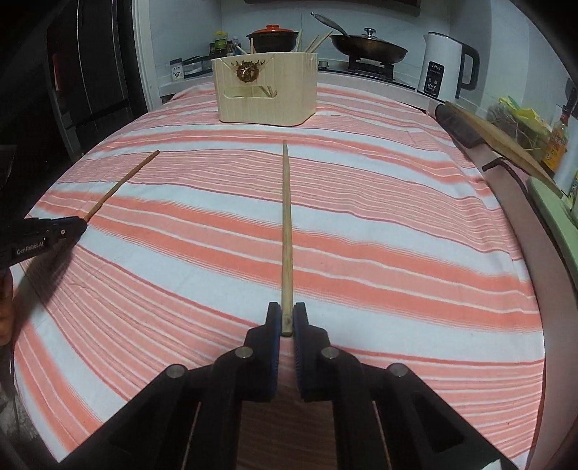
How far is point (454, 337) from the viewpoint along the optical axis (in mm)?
107

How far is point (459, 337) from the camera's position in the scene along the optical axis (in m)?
0.106

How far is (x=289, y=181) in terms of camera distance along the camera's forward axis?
8.21 inches

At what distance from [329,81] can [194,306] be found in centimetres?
69.8

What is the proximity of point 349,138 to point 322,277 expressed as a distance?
0.234 metres

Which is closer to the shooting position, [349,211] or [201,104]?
[349,211]

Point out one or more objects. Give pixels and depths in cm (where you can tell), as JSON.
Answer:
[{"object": "paler chopstick", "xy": [287, 223], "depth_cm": 17.2}, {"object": "white kettle", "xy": [444, 69]}, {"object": "long wooden board", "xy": [502, 141]}, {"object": "cream utensil holder", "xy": [267, 90], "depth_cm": 27.4}, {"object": "red-lidded pot", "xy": [272, 37]}]

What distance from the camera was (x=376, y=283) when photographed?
13.8 centimetres

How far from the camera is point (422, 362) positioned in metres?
0.101

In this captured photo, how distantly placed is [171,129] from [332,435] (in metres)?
0.486

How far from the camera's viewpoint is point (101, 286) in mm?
133

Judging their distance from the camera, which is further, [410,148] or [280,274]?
[410,148]

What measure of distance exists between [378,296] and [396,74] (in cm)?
125.6

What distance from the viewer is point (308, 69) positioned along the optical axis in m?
0.264

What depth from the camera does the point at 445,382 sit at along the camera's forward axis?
0.293 feet

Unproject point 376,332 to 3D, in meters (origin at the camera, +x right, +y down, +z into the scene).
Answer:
(0.053, 0.048, 0.116)

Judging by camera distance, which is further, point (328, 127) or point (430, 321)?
point (328, 127)

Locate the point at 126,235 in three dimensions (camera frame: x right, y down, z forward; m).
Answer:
(-0.148, -0.013, 0.168)
